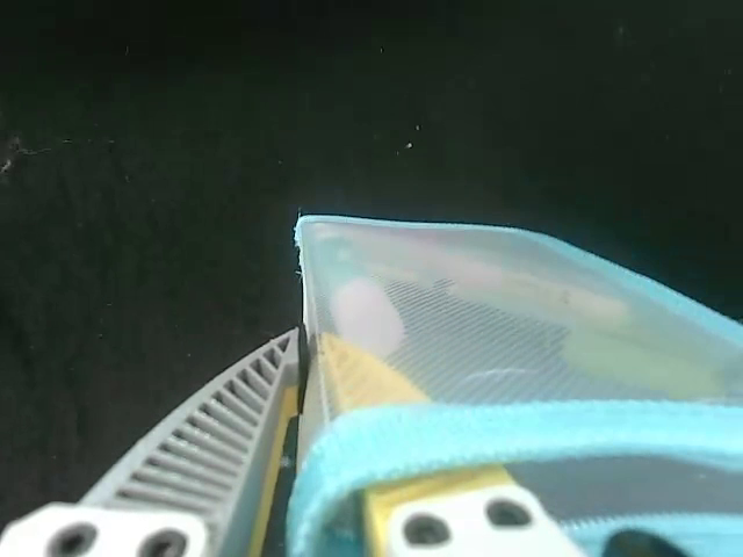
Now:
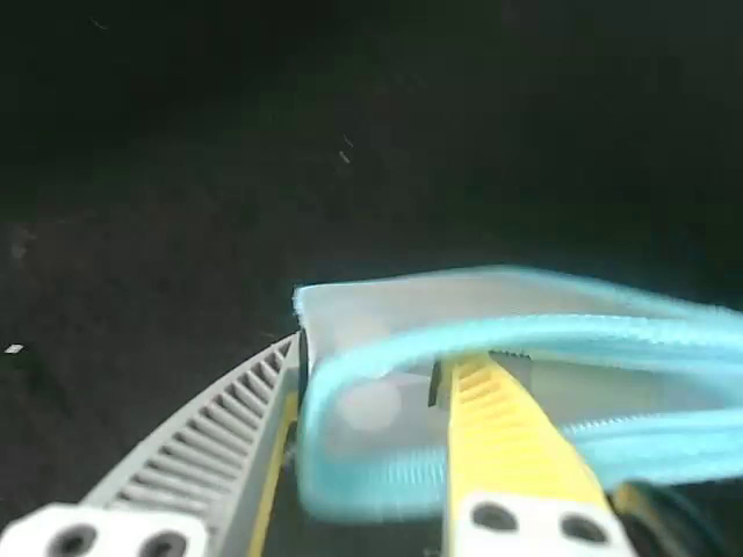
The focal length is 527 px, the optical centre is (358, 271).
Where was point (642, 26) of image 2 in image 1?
out of view
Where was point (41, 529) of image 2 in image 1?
on the gripper
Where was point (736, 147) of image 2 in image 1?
out of view
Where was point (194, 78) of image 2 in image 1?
out of view
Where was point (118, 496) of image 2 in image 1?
on the gripper
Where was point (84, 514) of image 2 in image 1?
on the gripper
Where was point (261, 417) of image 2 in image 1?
on the gripper
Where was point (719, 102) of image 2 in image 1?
out of view
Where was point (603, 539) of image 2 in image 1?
on the gripper
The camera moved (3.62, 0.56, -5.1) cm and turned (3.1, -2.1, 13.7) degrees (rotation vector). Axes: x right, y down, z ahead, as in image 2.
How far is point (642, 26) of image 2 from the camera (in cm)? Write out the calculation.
In image 1: out of view, so can't triangulate
Depth by eye ~ 35.5 cm
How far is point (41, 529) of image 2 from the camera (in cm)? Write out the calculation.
In image 1: it moves with the camera, so can't triangulate
Depth by eye ~ 6.9 cm
